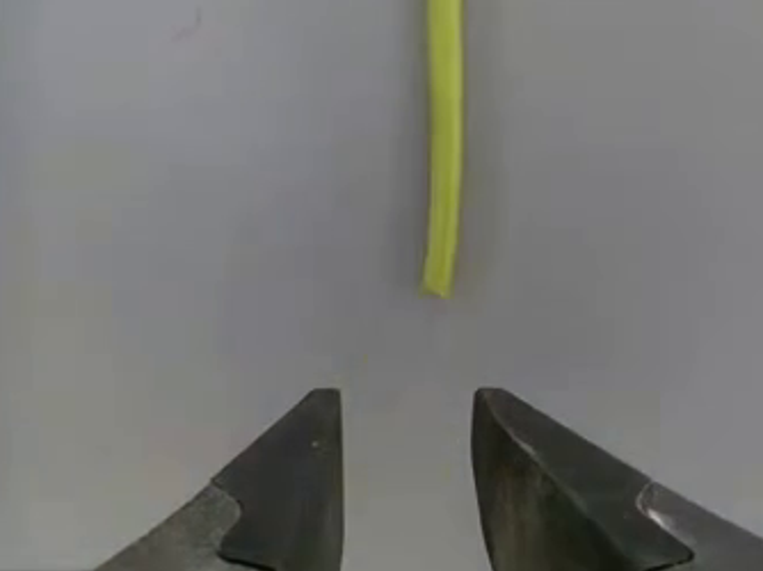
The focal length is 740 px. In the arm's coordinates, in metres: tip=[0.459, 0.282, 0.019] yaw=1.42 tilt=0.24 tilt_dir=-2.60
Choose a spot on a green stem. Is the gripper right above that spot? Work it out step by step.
Green stem: at (444, 85)
Spot straight below the gripper: (409, 415)
Gap right in the picture ≈ 0.005 m
Gap up in the picture ≈ 0.048 m
Picture right, in the arm's axes = (cos(yaw), sin(yaw)) = (cos(1.42), sin(1.42)) = (0.150, 0.989)
Picture up, in the arm's axes = (-sin(yaw), cos(yaw)) = (-0.989, 0.150)
Move = gap right * picture right + gap up * picture up = 0.005 * (0.150, 0.989) + 0.048 * (-0.989, 0.150) = (-0.047, 0.012) m
Goal = tip + move = (0.459, 0.282) + (-0.047, 0.012) = (0.412, 0.294) m
Length of the move = sqrt((-0.047)^2 + 0.012^2) = 0.049 m
Lined up (within 0.02 m)? 0.049 >= 0.02, so no
